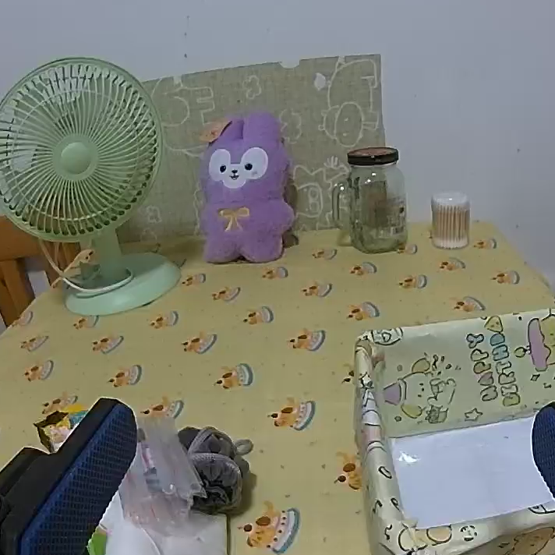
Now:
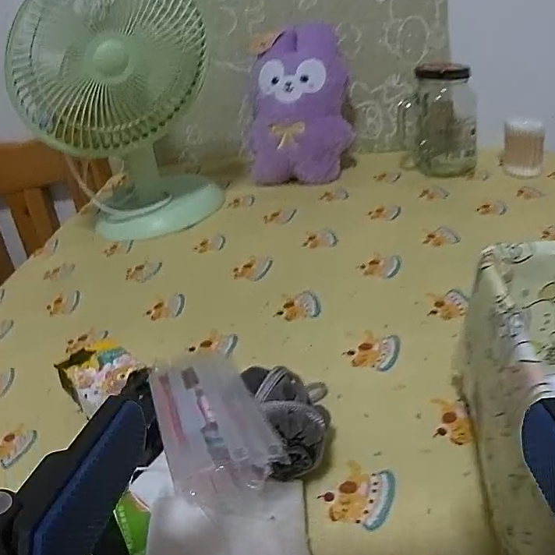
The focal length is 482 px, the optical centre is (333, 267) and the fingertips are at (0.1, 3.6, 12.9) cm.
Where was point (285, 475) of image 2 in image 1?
[210, 509]
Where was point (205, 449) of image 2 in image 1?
[145, 486]
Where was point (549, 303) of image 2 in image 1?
[422, 375]
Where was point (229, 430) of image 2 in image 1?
[164, 474]
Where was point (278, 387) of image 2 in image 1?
[206, 443]
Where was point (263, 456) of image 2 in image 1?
[187, 491]
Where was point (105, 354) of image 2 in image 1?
[75, 415]
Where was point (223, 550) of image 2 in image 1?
out of view
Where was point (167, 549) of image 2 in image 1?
out of view
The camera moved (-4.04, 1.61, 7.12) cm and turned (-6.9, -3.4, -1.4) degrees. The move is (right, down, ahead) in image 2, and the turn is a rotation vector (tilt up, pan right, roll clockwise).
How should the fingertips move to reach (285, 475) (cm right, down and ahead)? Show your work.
In image 1: (210, 509)
Lens distortion: too large to triangulate
Depth ≈ 21.2 cm
Right of the camera ≈ -2.2 cm
Down from the camera ≈ 9.8 cm
From the fingertips = (right, down, depth) − fingertips = (-2.2, 9.8, 21.2) − (0.1, 3.6, 12.9) = (-2.3, 6.2, 8.3) cm
Between the fingers? no
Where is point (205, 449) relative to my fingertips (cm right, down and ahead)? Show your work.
In image 1: (145, 486)
Lens distortion: too large to triangulate
Depth ≈ 18.4 cm
Right of the camera ≈ -5.3 cm
Down from the camera ≈ 7.5 cm
From the fingertips = (right, down, depth) − fingertips = (-5.3, 7.5, 18.4) − (0.1, 3.6, 12.9) = (-5.4, 3.9, 5.5) cm
Between the fingers? no
